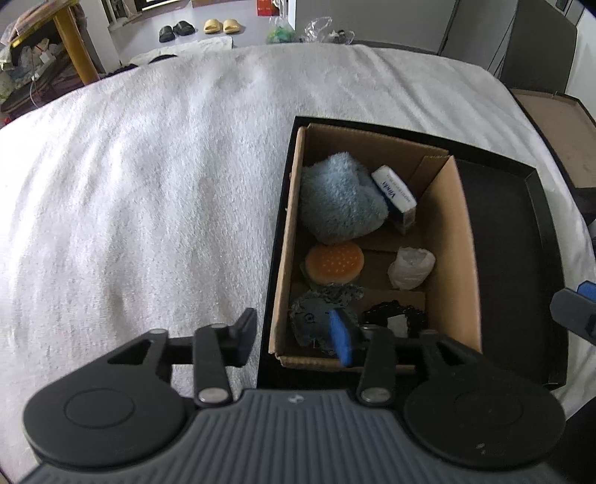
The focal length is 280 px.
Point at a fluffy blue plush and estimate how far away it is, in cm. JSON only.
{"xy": [342, 205], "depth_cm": 20.3}
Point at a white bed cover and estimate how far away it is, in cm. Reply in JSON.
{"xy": [139, 195], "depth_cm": 31.2}
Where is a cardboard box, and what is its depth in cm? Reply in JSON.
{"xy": [450, 299], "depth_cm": 20.6}
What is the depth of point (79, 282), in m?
0.26
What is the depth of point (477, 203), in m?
0.31
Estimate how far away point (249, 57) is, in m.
0.45
